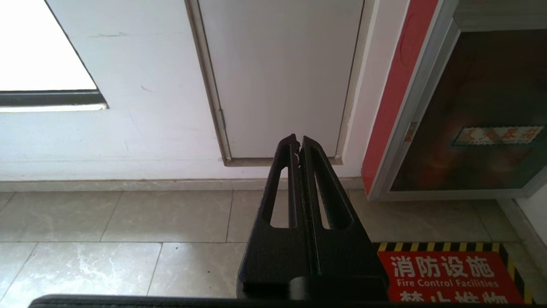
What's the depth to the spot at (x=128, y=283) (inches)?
The spot at (x=128, y=283) appears at a camera distance of 44.9 in.
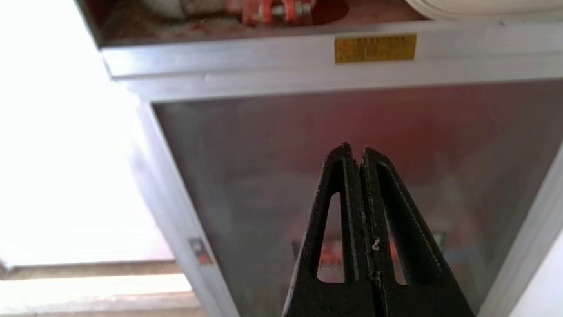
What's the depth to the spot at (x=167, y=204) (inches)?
The spot at (x=167, y=204) appears at a camera distance of 26.5 in.
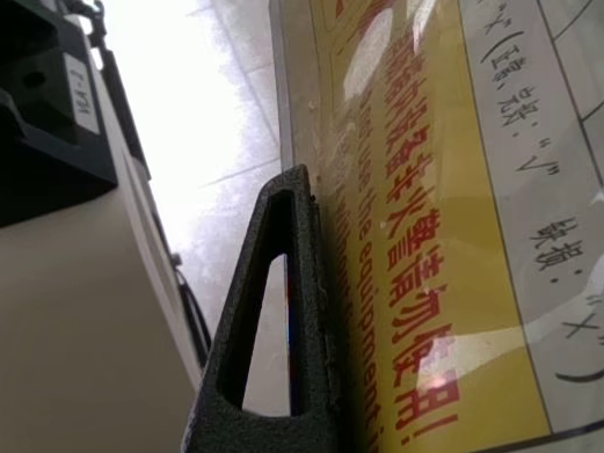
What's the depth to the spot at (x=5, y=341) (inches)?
The spot at (x=5, y=341) appears at a camera distance of 10.2 in.
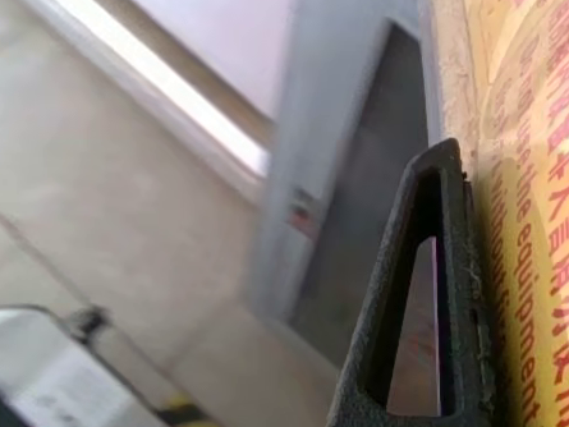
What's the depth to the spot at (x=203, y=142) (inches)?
The spot at (x=203, y=142) appears at a camera distance of 51.3 in.
